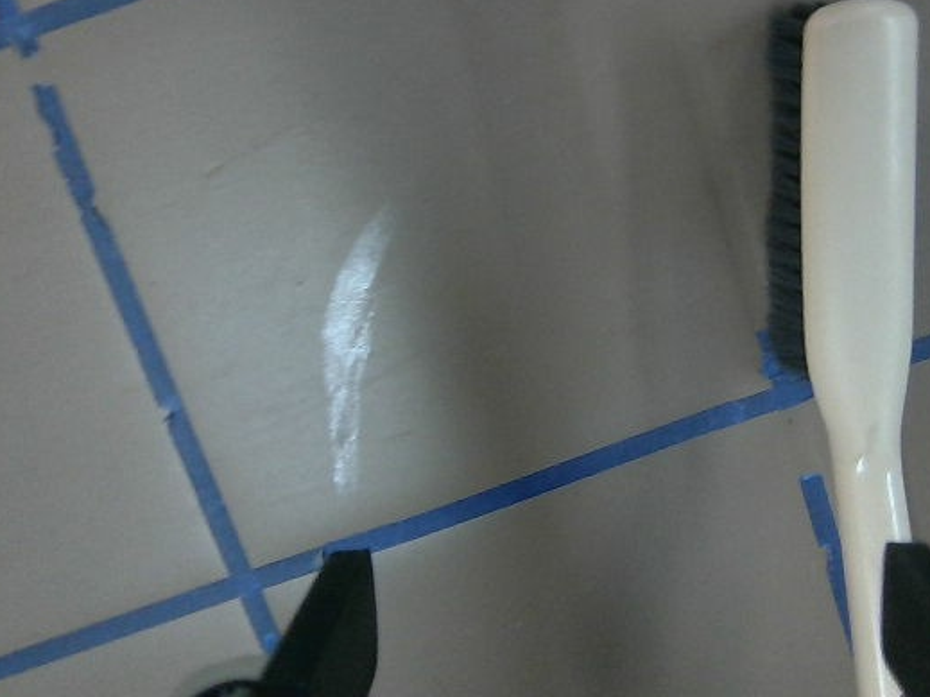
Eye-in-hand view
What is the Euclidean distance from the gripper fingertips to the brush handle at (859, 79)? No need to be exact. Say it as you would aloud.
one hundred eighty-one millimetres
